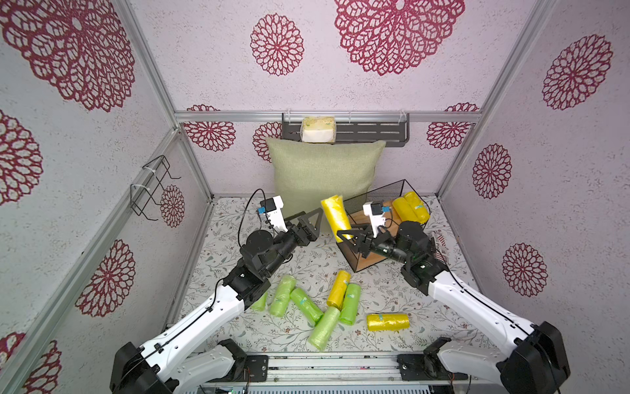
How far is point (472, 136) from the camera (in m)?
0.997
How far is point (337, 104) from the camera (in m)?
0.933
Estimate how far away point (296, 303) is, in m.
0.869
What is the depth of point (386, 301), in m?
0.894
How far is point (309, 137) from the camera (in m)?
0.923
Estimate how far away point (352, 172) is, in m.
0.884
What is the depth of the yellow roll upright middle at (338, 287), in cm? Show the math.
Opposite edges: (332, 304), (344, 270)
Actual size: about 13.5 cm
Size in pixels = sqrt((344 - 332)^2 + (304 - 270)^2) = 36 px
Focal length: about 240 px
Distance from the camera = focal length * actual size / size in pixels = 240 * 13.5 / 36 = 90.0 cm
